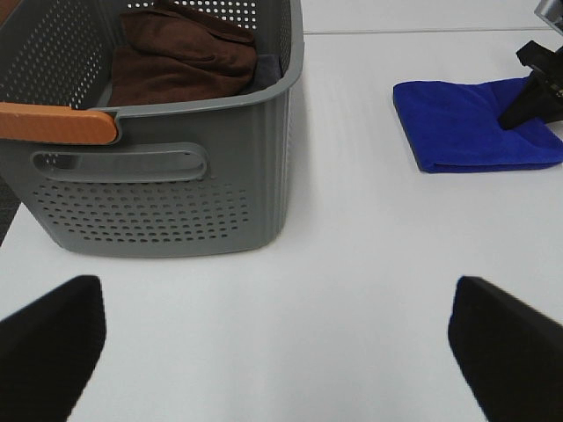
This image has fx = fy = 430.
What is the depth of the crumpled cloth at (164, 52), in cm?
51.8
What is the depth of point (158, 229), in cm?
35.0
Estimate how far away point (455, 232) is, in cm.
40.3
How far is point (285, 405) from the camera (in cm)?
31.5
